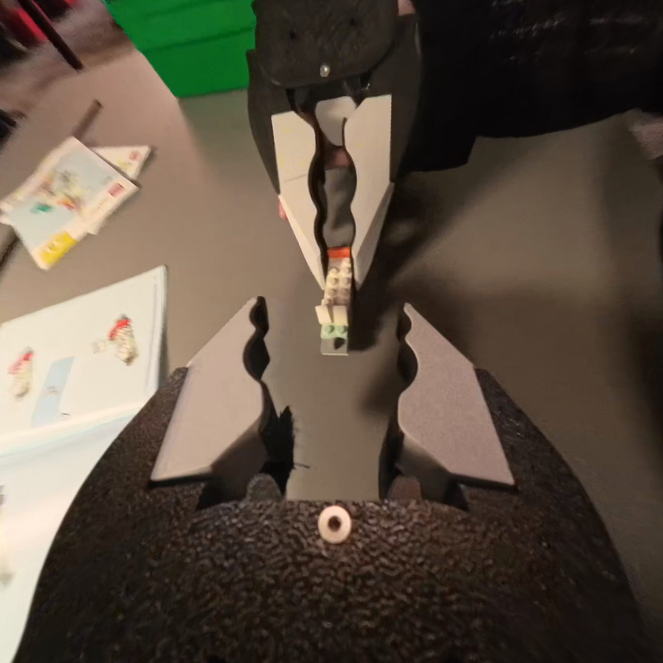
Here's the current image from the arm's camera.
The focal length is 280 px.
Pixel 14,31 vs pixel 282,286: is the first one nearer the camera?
No.
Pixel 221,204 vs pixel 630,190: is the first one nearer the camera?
No.
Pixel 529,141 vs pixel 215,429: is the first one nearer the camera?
No.
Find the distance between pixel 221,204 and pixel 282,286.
Around 123 mm.
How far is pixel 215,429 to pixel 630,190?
Just about 272 mm.
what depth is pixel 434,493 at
That's 67 mm.
